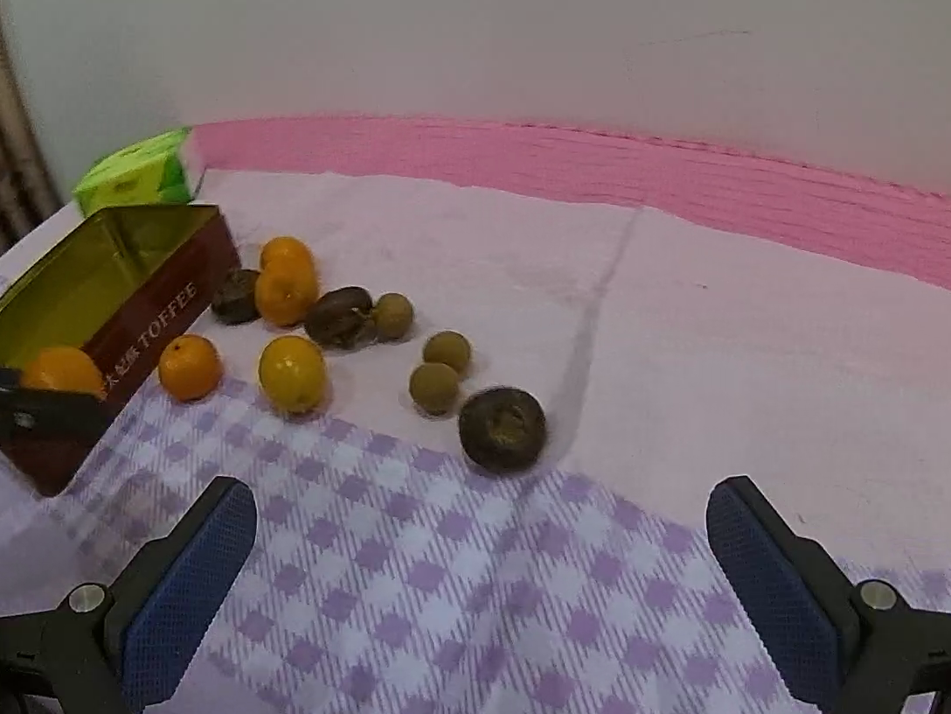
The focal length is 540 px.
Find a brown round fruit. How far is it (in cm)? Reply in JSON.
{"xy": [433, 384], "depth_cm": 25.9}
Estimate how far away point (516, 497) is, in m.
0.228
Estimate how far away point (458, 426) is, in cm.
26.0
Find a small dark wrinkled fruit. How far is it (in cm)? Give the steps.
Pixel: (501, 423)
Endpoints: (459, 430), (546, 430)
Size in the image = 546 - 459 = 87 px
True size ≈ 3.9 cm
Distance from the camera = focal length × true size / size in the image = 540 × 3.9 / 87 = 24.2 cm
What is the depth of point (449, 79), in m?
0.555
